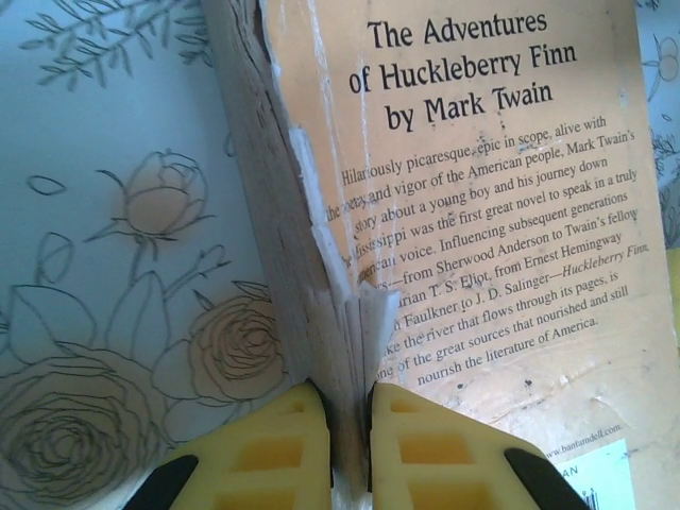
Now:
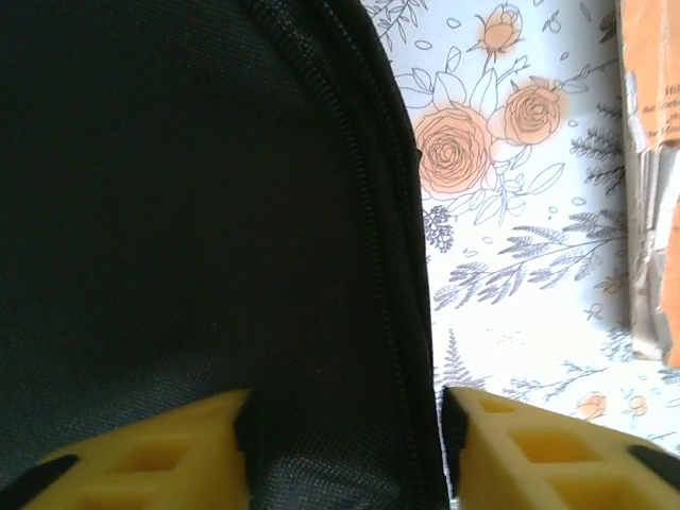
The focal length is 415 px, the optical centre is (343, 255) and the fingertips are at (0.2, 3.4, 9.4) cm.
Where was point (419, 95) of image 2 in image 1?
out of view
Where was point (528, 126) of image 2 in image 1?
[240, 370]
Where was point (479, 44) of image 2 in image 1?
[116, 225]
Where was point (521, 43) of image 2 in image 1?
[208, 222]
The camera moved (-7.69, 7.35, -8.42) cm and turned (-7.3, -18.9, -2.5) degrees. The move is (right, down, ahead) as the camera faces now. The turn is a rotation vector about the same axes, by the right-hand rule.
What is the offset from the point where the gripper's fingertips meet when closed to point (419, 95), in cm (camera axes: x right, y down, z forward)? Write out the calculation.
Match in image 1: out of view, so can't triangulate
Estimated depth ~ 18.4 cm
Right of the camera = (x - centre x) * depth / focal length = (419 - 343) * 18.4 / 415 = 3.4 cm
Down from the camera = (y - centre y) * depth / focal length = (95 - 255) * 18.4 / 415 = -7.1 cm
Offset = (right, down, depth) - fingertips = (3.4, -7.1, 18.4) - (0.2, 3.4, 9.4) = (3.2, -10.5, 9.0) cm
Between the fingers? no
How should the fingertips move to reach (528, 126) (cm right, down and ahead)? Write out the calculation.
Match in image 1: (240, 370)
Lens distortion: small
With the camera's turn undone = (240, 370) rotated by (7.3, 18.9, 2.5) degrees = (376, 311)
Shift in y = 311 - 126 = 185 px
Pixels from centre = 311 - 255 = 56 px
Depth = (focal length * move down - pixels from centre * move ahead) / shift = (415 * 7.35 - 56 * (-8.42)) / 185 = (3050.25 - (-471.52)) / 185 = 3521.77 / 185 = 19.0 cm
Right of the camera = (x - centre x) * depth / focal length = (528 - 343) * 19.0 / 415 = 8.5 cm
Down from the camera = (y - centre y) * depth / focal length = (126 - 255) * 19.0 / 415 = -5.9 cm
Offset = (right, down, depth) - fingertips = (8.5, -5.9, 19.0) - (0.2, 3.4, 9.4) = (8.3, -9.3, 9.6) cm
Between the fingers? no
